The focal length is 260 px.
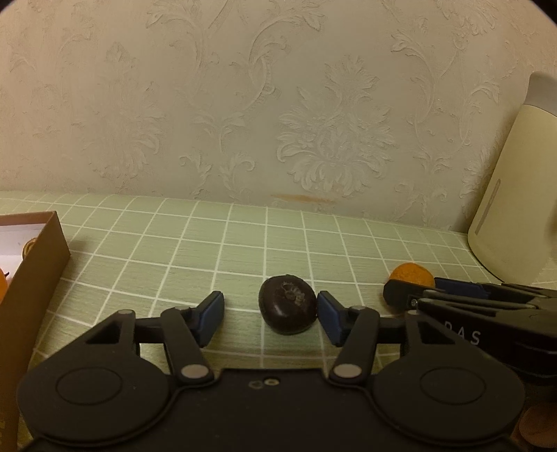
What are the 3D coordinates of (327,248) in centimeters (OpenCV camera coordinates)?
(5.1, 1.2, 24.1)

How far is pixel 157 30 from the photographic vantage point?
19.4 cm

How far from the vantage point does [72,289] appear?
0.506 feet

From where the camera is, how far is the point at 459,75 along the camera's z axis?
21.5 cm

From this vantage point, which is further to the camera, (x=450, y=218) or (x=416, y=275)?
(x=450, y=218)

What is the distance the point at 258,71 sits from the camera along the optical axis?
0.23 m

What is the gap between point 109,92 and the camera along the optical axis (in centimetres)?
22.7

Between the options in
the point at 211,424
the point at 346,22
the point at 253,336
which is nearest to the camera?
the point at 211,424

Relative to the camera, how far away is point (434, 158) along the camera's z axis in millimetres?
281

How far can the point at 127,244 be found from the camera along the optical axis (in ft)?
0.68

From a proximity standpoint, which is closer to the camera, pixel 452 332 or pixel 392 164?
pixel 452 332

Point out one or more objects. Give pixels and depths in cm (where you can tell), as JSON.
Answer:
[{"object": "brown cardboard box", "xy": [38, 264]}, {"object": "green checked tablecloth", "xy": [243, 250], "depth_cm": 22.2}]

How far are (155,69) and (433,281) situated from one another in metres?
0.34

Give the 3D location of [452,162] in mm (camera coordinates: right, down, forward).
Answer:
(244, -100, 282)

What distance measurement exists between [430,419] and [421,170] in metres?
0.33

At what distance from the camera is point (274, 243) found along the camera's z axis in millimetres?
237

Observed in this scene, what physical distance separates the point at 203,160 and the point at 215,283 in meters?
0.16

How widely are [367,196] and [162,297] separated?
0.26 m
